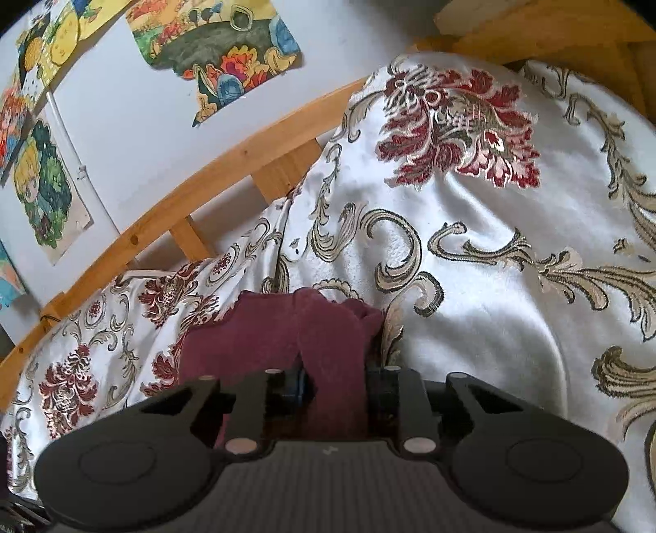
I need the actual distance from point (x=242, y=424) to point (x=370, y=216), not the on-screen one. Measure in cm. 19.7 centimeters
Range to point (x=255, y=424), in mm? 62 millimeters
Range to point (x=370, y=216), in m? 0.232 meters
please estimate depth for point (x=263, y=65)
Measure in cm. 42.8 centimeters
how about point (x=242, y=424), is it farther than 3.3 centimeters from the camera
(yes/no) Yes
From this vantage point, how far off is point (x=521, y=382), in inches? 3.4 inches
